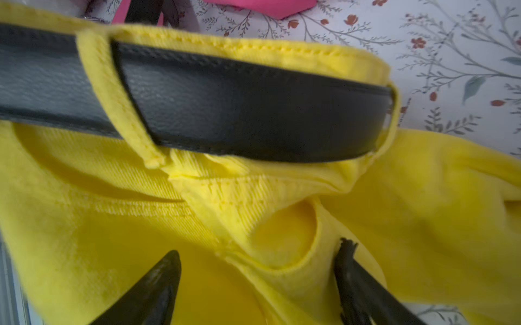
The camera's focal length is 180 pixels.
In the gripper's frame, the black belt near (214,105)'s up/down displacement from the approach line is seven centimetres up.
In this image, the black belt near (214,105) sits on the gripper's left.
